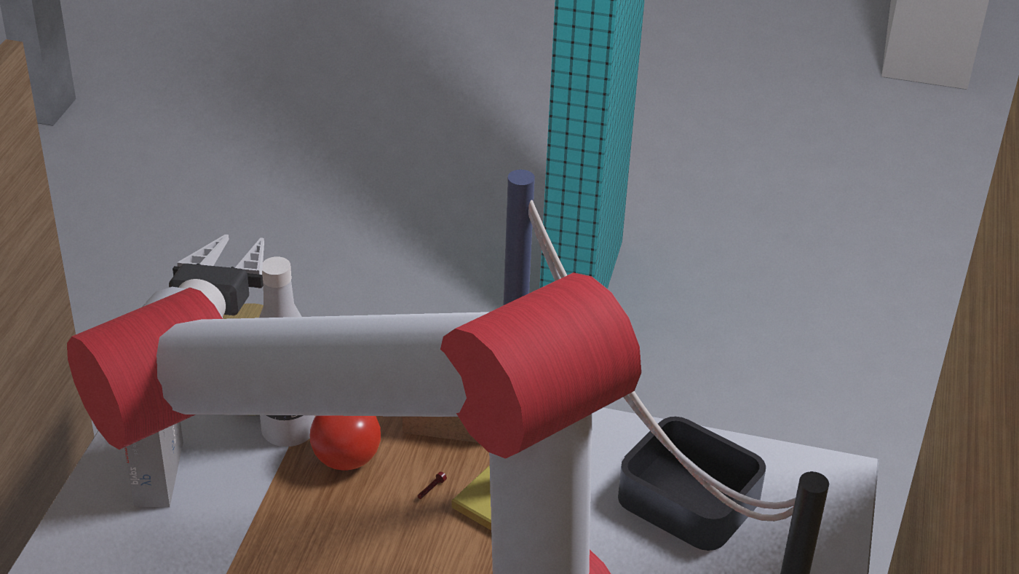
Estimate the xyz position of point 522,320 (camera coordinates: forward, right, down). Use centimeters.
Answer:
(119.0, 0.9, 2.5)

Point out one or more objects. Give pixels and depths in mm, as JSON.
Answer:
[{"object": "bolt", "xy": [438, 479], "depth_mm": 1755}]

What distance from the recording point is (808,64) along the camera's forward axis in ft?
13.355

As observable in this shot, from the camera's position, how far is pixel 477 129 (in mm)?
3799

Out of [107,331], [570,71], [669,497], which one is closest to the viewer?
[107,331]

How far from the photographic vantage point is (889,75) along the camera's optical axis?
4.021 meters

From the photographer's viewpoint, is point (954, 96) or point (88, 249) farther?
point (954, 96)

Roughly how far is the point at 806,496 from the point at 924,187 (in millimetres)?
2349

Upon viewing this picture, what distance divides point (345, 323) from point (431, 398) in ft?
0.340

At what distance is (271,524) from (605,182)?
4.702 ft

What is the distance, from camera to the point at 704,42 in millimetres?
4139

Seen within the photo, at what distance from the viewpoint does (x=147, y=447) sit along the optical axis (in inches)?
65.64

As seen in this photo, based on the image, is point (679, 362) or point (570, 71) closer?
point (570, 71)

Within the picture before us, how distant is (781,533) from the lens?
1721 millimetres

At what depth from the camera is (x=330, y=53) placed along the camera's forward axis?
404.3 centimetres

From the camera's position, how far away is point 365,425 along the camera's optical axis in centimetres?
173.9

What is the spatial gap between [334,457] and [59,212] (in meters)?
1.961

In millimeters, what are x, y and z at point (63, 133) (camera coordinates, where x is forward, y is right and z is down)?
(3734, -1023, -352)
